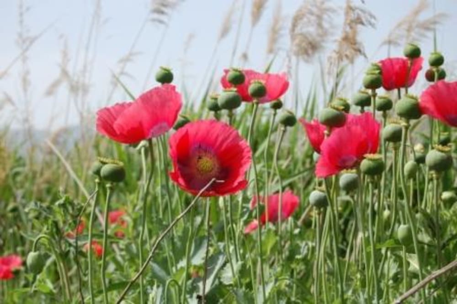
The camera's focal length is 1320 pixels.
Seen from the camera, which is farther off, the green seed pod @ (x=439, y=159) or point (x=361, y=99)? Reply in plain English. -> Point (x=361, y=99) is deeper.
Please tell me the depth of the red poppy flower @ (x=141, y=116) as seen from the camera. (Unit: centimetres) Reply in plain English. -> 153 centimetres or so.
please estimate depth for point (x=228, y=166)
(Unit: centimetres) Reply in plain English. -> Estimated at 157 centimetres.
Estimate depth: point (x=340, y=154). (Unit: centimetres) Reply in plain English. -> Approximately 153 centimetres.
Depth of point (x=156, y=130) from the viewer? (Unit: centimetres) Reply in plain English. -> About 154 centimetres.
